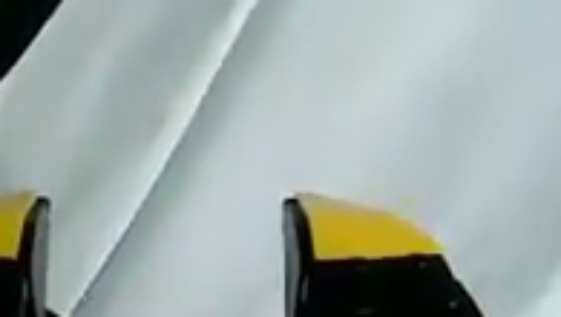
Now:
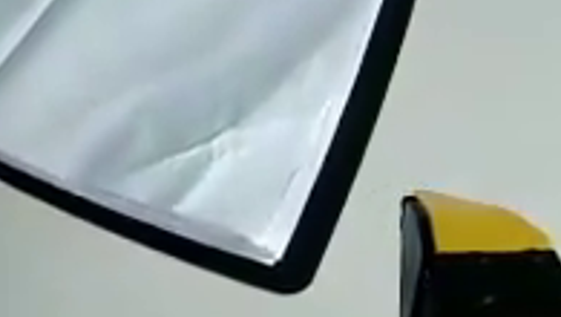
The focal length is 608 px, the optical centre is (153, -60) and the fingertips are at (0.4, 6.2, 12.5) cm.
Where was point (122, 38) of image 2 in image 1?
[320, 139]
